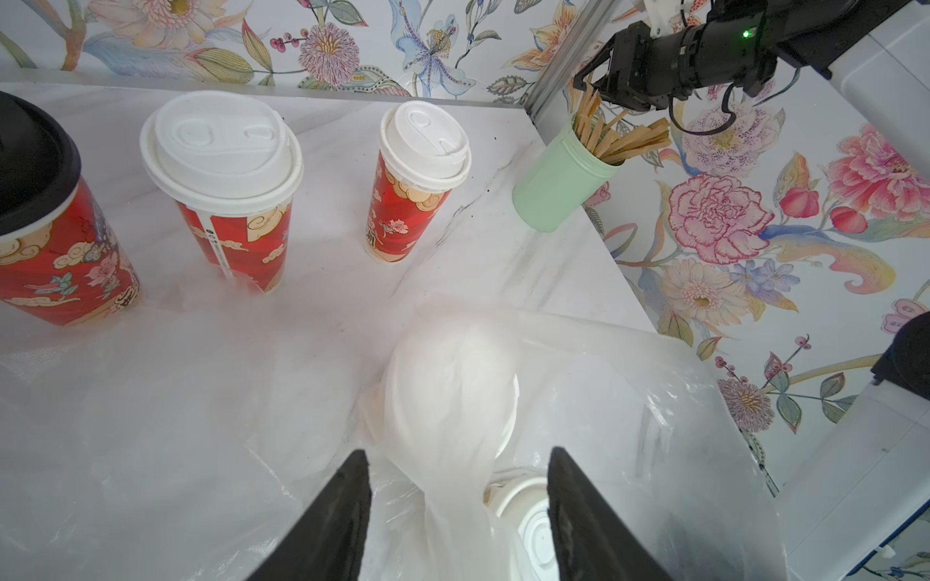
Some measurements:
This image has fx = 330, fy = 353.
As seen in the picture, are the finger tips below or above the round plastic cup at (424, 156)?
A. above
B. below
B
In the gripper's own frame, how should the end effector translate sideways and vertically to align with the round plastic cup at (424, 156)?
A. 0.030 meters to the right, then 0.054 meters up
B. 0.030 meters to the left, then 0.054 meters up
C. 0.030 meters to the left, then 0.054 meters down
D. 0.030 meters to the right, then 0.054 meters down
B
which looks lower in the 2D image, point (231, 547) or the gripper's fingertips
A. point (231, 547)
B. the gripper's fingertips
A
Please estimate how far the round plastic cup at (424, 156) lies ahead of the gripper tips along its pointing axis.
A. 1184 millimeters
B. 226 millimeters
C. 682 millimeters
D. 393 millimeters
B
